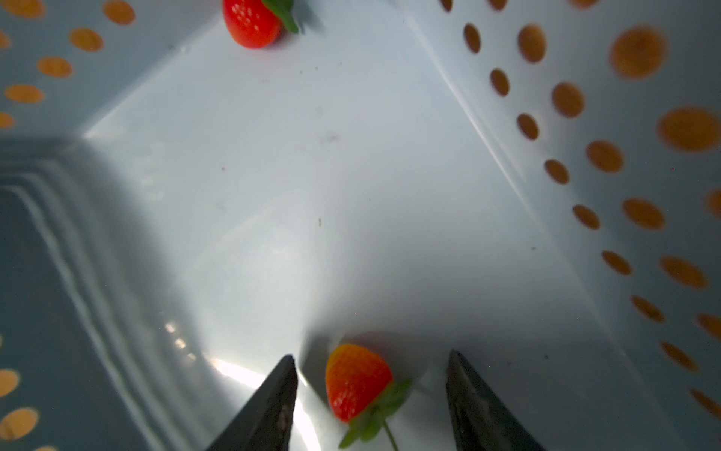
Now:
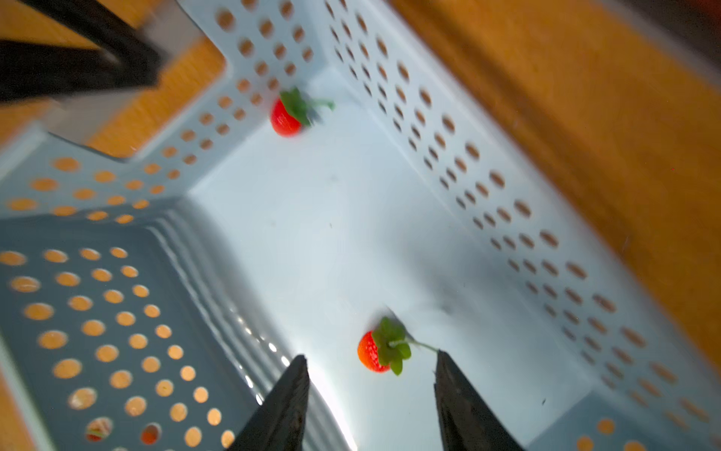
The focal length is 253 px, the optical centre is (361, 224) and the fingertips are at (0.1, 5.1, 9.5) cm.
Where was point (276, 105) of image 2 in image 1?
out of view
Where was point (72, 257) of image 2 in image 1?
out of view
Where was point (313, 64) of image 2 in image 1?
out of view
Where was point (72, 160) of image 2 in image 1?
out of view
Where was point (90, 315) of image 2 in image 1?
out of view
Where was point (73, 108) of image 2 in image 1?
out of view
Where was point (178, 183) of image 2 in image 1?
[43, 112]
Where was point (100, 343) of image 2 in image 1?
out of view
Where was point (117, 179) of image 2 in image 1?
out of view
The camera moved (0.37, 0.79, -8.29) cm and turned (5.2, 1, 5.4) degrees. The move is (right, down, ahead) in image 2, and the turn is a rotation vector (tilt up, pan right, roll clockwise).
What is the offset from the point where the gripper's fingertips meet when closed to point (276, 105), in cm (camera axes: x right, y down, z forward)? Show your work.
Match in image 1: out of view, so can't triangulate
Depth ≈ 18.4 cm
Right of the camera ≈ -6.2 cm
Down from the camera ≈ -8.1 cm
From the fingertips = (right, down, depth) − fingertips = (-6.2, -8.1, 18.4) − (0.1, 5.1, 9.5) = (-6.3, -13.2, 8.9) cm
Would the fingertips close on that exact spot? no
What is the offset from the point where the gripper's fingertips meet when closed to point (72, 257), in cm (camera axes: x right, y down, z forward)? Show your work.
Match in image 1: out of view, so can't triangulate
Depth ≈ 14.6 cm
Right of the camera ≈ -16.8 cm
Down from the camera ≈ 1.8 cm
From the fingertips = (right, down, depth) − fingertips = (-16.8, 1.8, 14.6) − (0.1, 5.1, 9.5) = (-16.9, -3.3, 5.1) cm
Would the fingertips close on that exact spot? no
